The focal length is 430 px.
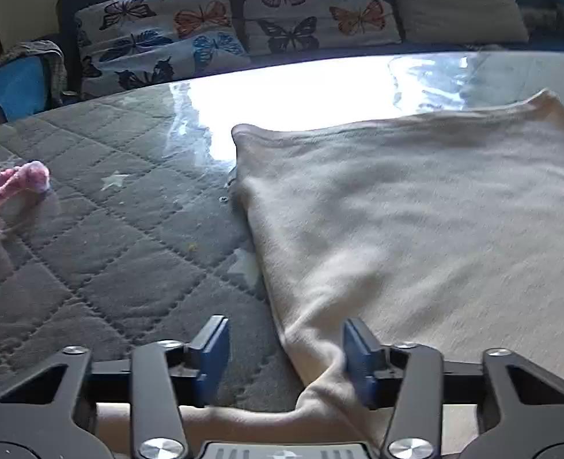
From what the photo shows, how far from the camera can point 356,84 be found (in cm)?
39.1

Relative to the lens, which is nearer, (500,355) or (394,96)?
(500,355)

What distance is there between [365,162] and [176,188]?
0.410 feet

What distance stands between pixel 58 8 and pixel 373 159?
1.724 metres

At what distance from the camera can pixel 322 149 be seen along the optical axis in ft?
0.931

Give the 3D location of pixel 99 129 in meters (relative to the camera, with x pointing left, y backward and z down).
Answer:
(0.168, -0.363, -0.091)

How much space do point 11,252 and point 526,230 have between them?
319mm

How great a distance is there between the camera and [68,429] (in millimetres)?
62

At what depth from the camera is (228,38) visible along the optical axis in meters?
1.437

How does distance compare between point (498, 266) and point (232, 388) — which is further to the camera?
point (498, 266)

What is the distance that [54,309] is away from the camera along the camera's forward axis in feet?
0.665

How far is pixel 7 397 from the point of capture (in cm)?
7.1

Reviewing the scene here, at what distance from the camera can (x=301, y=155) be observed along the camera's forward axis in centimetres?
27.9

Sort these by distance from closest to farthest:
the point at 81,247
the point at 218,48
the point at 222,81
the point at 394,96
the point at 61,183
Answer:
the point at 81,247
the point at 61,183
the point at 394,96
the point at 222,81
the point at 218,48

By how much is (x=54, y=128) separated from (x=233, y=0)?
1330 mm

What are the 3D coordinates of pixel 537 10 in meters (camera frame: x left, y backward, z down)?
(-1.221, -1.592, -1.047)

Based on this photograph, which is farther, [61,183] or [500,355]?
[61,183]

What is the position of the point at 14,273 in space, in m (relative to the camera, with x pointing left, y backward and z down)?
(0.164, -0.226, 0.027)

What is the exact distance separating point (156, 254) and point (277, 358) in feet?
0.313

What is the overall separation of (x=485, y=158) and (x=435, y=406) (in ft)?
0.815

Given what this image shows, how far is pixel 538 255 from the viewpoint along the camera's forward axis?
0.669ft

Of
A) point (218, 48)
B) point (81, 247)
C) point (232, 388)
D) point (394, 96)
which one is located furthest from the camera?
point (218, 48)

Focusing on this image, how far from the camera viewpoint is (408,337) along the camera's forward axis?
0.575ft
